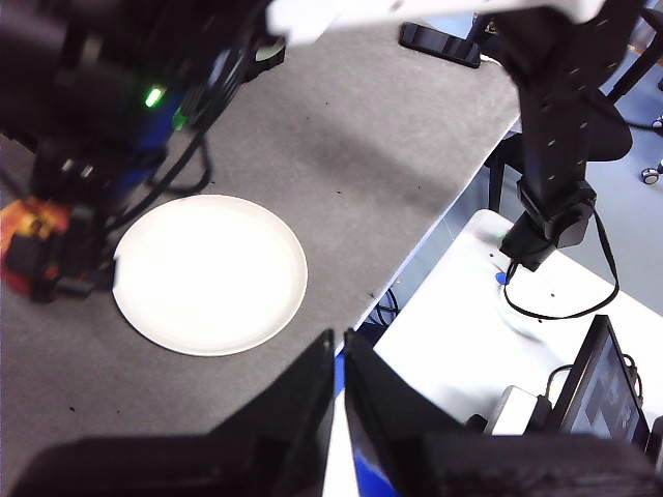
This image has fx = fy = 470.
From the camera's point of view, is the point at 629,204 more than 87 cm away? Yes
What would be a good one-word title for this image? Robotics
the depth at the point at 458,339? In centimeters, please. About 53.9 cm
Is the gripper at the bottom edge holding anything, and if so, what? Nothing that can be seen
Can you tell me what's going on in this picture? A wrist camera looks down on a grey tabletop with a round, pale plate, with dark robotic equipment and cables around it and a white table with a screen to the right.
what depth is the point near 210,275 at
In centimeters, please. About 51.2 cm
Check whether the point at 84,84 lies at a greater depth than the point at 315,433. Yes
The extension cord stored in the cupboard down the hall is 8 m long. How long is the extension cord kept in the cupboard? 8 m
